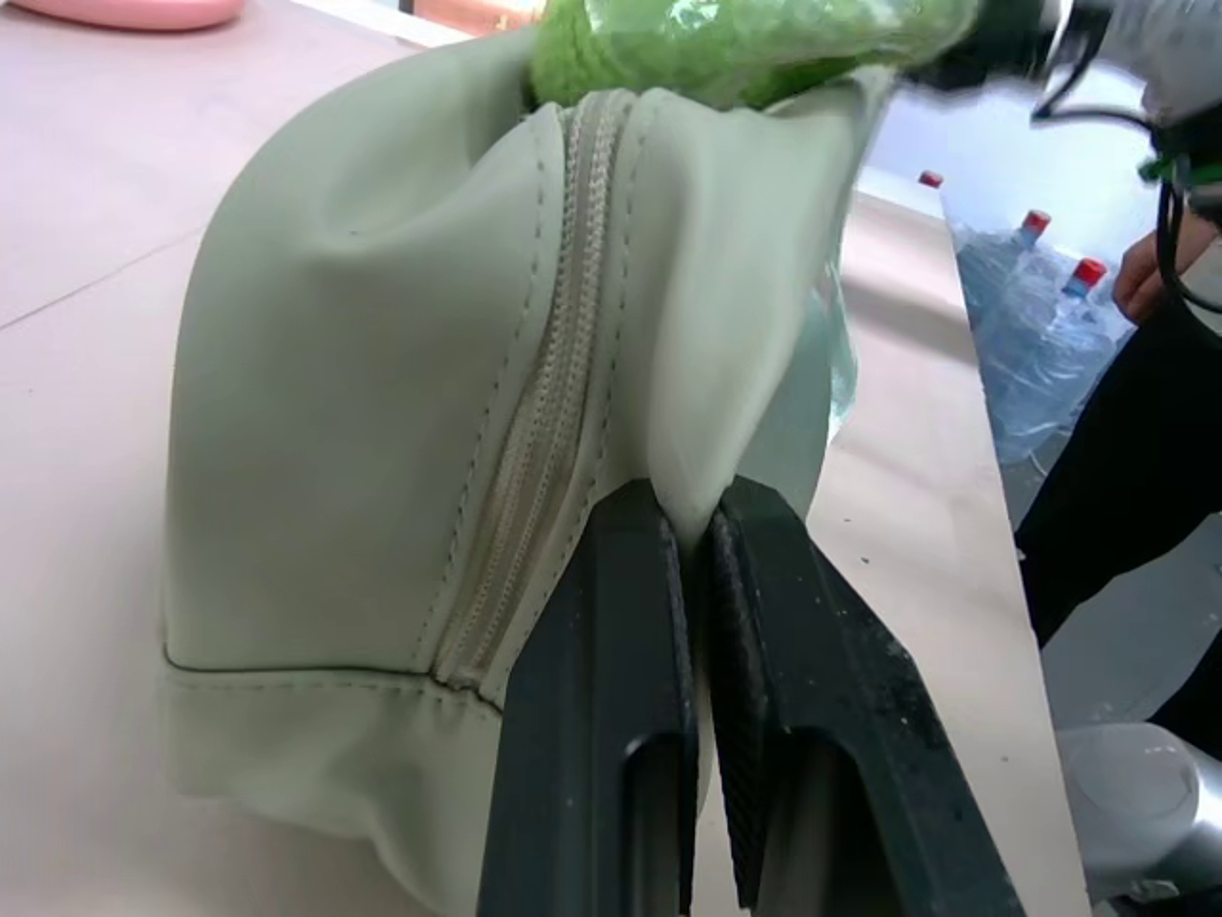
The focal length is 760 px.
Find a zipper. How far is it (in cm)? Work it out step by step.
Location: (531, 478)
Edge pixels: (479, 682), (612, 93)
Span in pixels = √((612 − 479)² + (682 − 93)²) = 604 px
Physical span ≈ 8.1 cm
Distance from the camera = focal length × physical span ÷ span in pixels = 760 × 8.1 ÷ 604 = 10.2 cm
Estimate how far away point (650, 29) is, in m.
0.11
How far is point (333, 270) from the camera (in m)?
0.09
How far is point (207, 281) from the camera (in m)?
0.10
